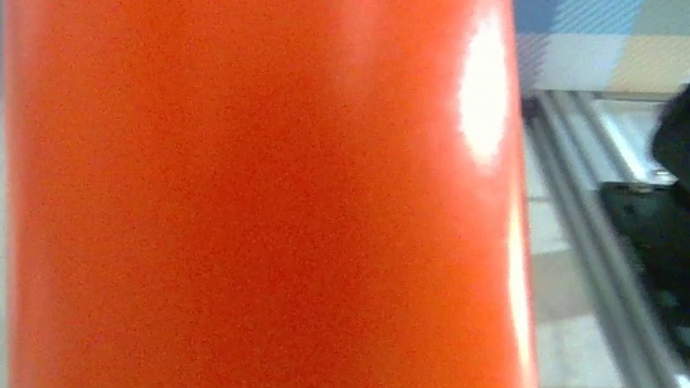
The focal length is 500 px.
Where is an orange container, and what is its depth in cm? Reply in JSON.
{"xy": [271, 319], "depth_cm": 4.9}
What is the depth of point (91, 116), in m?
0.05
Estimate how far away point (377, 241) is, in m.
0.05
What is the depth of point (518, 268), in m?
0.05
